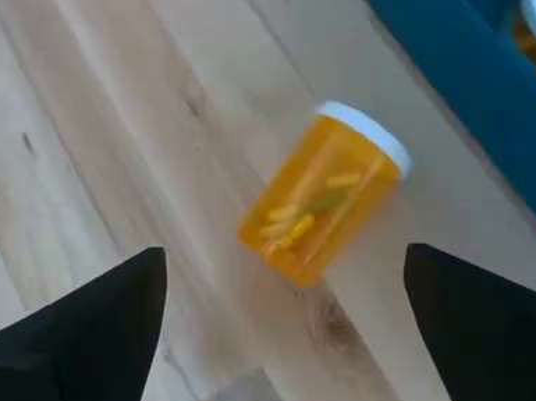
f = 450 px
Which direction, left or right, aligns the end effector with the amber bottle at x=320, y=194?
Going by the photo, right.
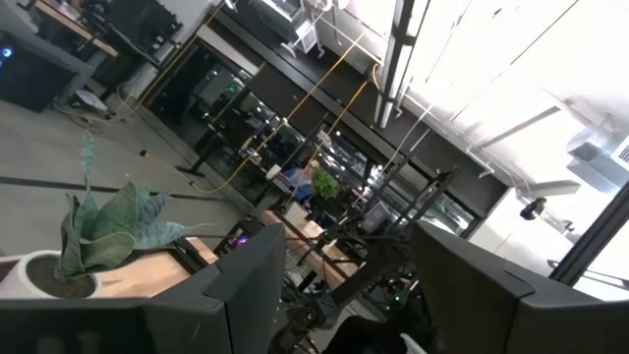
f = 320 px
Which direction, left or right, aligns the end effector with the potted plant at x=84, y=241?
Going by the photo, left.
